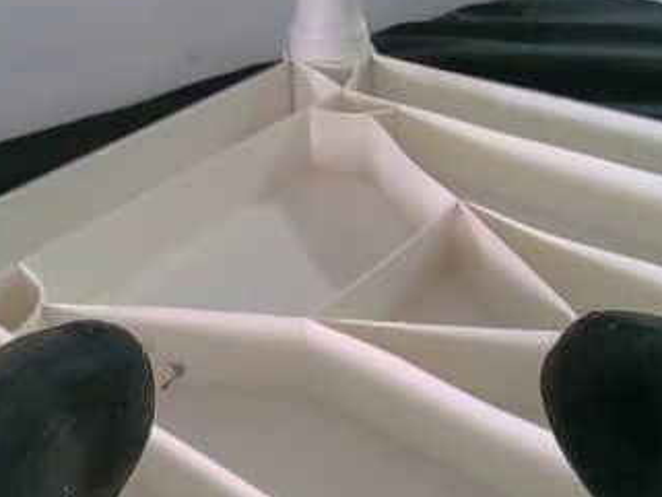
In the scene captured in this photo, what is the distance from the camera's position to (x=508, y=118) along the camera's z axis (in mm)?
464

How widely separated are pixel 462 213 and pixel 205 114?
15.2 cm

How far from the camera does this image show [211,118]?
432 mm

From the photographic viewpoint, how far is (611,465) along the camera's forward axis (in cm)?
8.9

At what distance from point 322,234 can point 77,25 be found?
0.762ft

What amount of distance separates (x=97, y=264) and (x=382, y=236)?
0.130m

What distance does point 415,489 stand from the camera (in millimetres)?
265

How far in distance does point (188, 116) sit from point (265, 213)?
0.203 ft

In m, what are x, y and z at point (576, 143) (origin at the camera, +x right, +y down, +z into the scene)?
(0.126, -0.053, 0.447)

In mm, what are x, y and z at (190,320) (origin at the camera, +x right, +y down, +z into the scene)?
(-50, 26, 295)

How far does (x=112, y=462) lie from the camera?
8.8 centimetres

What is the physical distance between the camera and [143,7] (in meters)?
0.537

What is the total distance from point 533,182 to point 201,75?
0.264 m

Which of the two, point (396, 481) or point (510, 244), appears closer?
point (396, 481)

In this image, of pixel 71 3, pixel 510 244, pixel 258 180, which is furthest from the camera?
pixel 71 3

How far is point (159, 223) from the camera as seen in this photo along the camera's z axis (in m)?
0.374

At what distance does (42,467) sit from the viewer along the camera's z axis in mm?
69

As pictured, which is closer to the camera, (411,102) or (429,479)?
(429,479)

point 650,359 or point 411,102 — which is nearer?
point 650,359

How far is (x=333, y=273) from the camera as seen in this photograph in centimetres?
37.2

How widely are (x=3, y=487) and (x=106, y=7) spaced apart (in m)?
0.503

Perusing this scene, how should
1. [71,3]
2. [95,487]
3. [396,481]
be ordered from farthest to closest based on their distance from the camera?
1. [71,3]
2. [396,481]
3. [95,487]

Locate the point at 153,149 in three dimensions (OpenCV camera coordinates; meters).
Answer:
(-0.085, -0.047, 0.402)
